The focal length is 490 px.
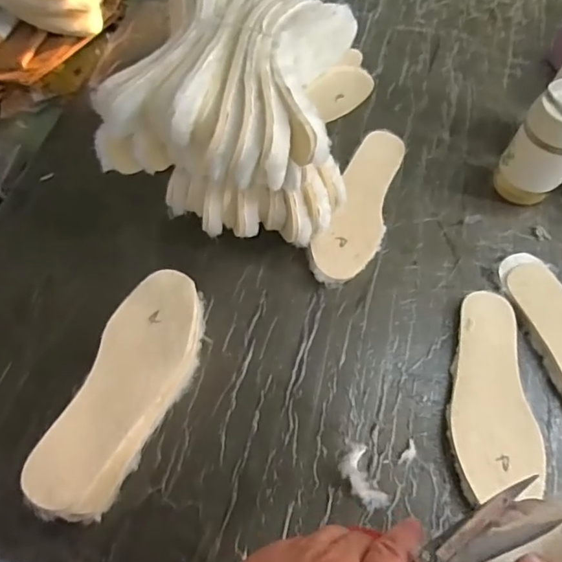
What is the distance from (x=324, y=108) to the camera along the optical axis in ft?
2.074

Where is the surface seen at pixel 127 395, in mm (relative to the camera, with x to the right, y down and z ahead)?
(-153, 114, 479)

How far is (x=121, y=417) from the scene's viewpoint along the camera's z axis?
47.3 cm

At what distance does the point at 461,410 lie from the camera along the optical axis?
53.6 centimetres

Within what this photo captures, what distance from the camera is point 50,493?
0.435 metres

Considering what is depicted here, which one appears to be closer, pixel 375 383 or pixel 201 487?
pixel 201 487

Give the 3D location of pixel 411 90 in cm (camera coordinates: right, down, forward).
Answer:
(20.8, -30.5, 77.8)

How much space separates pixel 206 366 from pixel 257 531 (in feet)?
0.596

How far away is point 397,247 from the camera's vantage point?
655 mm

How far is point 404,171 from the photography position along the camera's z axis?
0.707 meters

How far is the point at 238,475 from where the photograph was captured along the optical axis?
1.694ft

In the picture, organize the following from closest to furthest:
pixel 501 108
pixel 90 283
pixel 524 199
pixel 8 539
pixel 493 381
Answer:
pixel 8 539 < pixel 493 381 < pixel 90 283 < pixel 524 199 < pixel 501 108

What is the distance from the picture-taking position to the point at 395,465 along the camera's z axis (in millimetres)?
527

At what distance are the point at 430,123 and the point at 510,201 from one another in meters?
0.168

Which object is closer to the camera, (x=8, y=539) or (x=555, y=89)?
(x=8, y=539)

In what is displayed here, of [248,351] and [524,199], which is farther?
[524,199]

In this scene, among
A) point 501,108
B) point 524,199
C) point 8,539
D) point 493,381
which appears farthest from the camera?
point 501,108

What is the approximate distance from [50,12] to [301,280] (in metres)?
0.575

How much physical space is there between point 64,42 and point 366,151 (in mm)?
527

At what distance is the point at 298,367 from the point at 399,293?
0.534 ft

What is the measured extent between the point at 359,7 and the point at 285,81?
0.494 m

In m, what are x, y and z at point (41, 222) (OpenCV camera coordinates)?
(-0.321, -0.079, 0.637)

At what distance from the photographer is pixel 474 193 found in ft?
2.282
